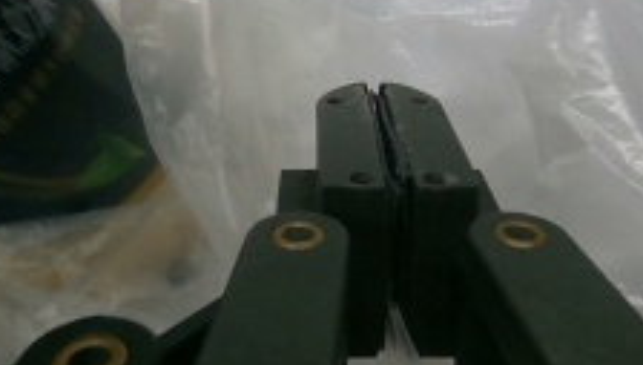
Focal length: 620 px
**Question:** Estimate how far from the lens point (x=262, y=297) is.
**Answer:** ~64 mm

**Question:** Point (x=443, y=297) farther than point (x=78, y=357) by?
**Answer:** ~25 mm

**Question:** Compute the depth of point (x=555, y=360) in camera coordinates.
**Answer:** ~57 mm

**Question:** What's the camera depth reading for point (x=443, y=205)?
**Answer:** ~81 mm

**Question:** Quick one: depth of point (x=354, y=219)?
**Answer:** ~83 mm

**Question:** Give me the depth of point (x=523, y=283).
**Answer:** ~66 mm

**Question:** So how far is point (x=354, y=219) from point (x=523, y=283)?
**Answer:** ~25 mm

